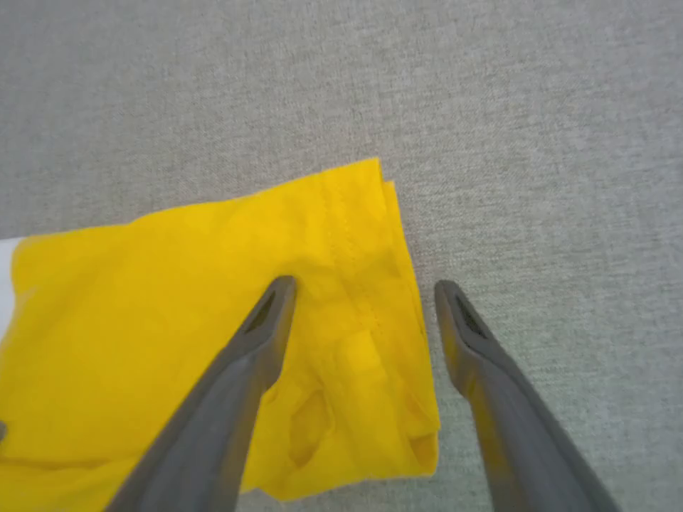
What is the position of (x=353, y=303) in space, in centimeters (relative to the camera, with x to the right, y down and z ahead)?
(0.4, 1.5, 10.8)

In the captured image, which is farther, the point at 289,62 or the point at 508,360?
the point at 289,62

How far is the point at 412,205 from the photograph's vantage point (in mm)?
113

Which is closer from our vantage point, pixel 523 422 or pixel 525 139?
pixel 523 422

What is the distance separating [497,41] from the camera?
11.8cm

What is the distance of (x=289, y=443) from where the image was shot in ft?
0.356

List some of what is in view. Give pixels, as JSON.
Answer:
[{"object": "garment", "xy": [180, 299]}]

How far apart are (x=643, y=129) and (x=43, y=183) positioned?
22.3 cm

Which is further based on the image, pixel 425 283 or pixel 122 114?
pixel 122 114

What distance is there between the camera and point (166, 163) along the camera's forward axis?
13.5 centimetres

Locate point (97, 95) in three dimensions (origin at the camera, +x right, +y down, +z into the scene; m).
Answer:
(-0.105, -0.069, 0.151)

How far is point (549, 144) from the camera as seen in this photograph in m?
0.108

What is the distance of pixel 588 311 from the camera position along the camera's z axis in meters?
0.099

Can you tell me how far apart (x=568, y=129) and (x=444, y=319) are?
7.3cm

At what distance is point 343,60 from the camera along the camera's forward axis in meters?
0.128

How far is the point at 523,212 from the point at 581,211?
0.054 ft

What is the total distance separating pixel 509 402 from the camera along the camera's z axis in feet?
0.217
